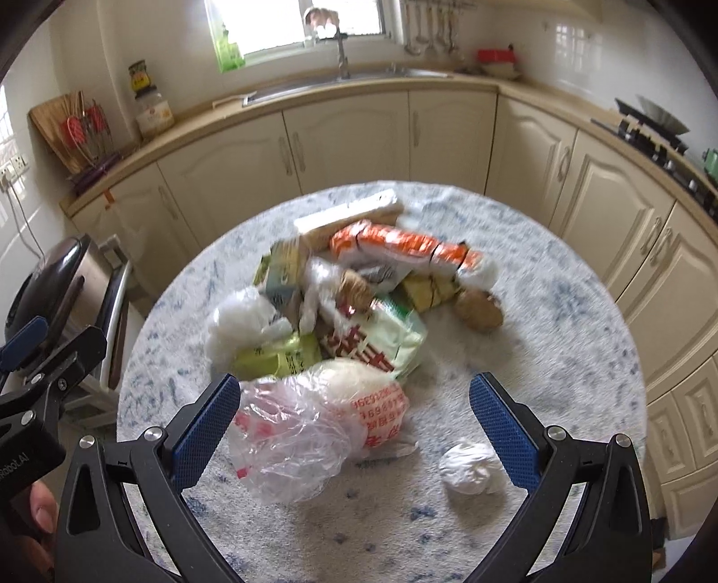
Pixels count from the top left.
> how far away is the surface at (386, 311) from the camera in this shot
No need to be exact.
around 23cm
> how far away is the surface at (495, 185) from the camera in this shot
No need to be exact.
around 112cm
> how far away is the surface at (581, 248) from the camera in this shot
No need to be exact.
around 76cm
> how far away is the surface at (291, 467) from the camera in this shot
No need to be exact.
around 12cm
> how far away is the surface at (511, 84) from the camera in this shot
No need to be exact.
around 87cm
> how far away is the surface at (458, 331) from the camera in this shot
No need to be exact.
around 23cm
> I need to know if the surface at (545, 157) is closer than 200cm to the camera.
yes
> How far off is the surface at (511, 84) from the surface at (291, 467)? No need to be exact.
around 155cm
